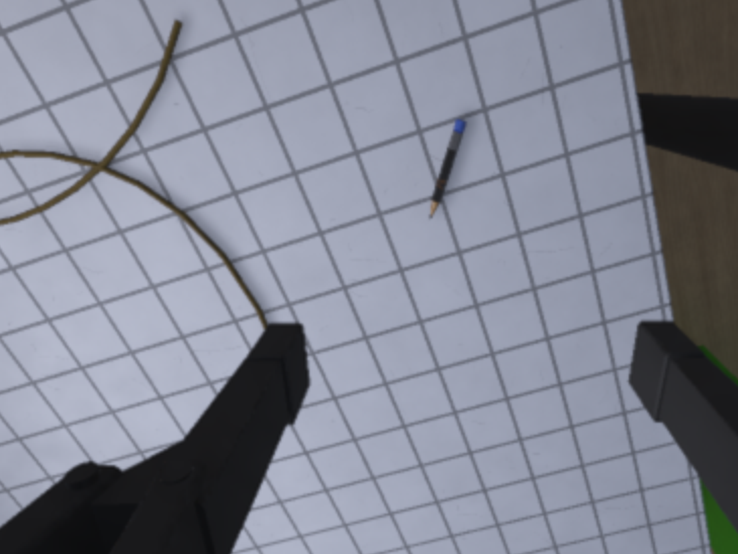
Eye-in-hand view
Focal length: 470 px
**Find the depth of the pencil at (447,164). Report lengths in metres. Reply in plain English.**
About 0.372 m.

**What distance separates the point at (219,243) from the pencil at (447,164)? Report lengths in metres. Reply in plain English.**
They're about 0.211 m apart.

**Next: depth of the point at (682,302) minus depth of the point at (100,271). Report lengths in metres. Reply in plain English.**
The point at (682,302) is farther by 0.847 m.

**Let me know the depth of the point at (25,316). Report lengths in metres. Reply in plain English.**
It's 0.491 m away.

**What's the depth of the point at (3,102) in this frame? Report lengths in metres. Reply in plain English.**
Depth: 0.413 m.

